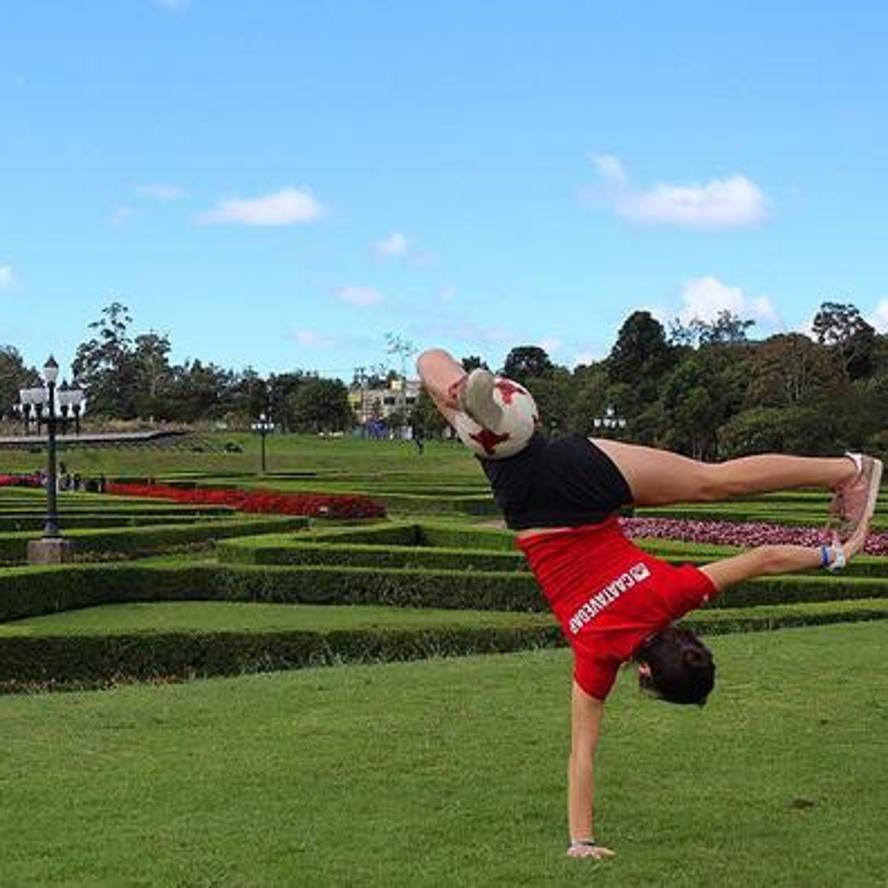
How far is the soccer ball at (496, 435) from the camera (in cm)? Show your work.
Endpoints: (469, 449), (530, 393)
Real span ≈ 26.8 cm
Apparent span = √((530 - 469)² + (449 - 393)²) = 83 px
Focal length ≈ 1470 px
Distance = focal length × real span / apparent span = 1470 × 26.8 / 83 = 474.7 cm
